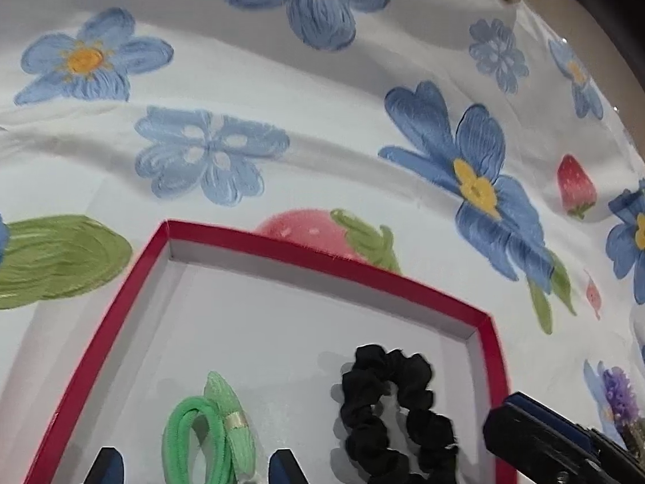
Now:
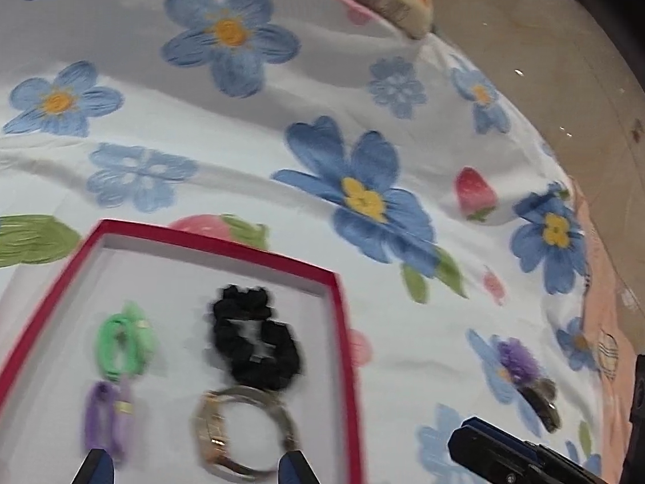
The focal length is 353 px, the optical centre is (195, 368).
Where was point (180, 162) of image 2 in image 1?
[265, 132]
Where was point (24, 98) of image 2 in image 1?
[40, 59]
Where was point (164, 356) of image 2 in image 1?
hidden
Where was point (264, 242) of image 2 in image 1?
[390, 253]
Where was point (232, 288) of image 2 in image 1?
[372, 345]
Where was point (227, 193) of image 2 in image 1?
[331, 177]
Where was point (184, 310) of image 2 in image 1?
[298, 376]
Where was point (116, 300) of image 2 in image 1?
[194, 363]
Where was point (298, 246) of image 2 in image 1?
[429, 259]
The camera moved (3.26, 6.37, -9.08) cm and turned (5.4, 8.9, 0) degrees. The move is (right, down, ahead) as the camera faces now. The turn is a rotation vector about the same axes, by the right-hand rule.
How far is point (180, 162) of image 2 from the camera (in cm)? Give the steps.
In image 1: (265, 132)
Lens distortion: too large to triangulate
Depth: about 33.0 cm
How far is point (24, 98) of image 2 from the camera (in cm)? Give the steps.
In image 1: (40, 59)
Lens distortion: too large to triangulate
Depth: about 30.6 cm
